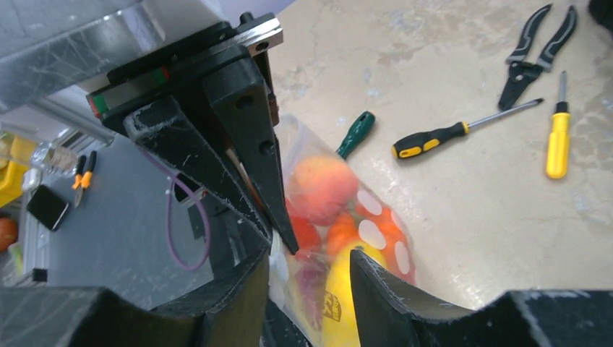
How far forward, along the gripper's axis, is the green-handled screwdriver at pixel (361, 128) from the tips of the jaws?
31.6 cm
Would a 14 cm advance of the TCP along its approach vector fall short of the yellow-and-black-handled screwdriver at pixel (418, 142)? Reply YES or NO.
YES
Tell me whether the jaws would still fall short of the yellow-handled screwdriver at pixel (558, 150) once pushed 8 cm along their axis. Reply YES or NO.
YES
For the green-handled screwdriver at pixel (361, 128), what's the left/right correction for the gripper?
8.0 cm right
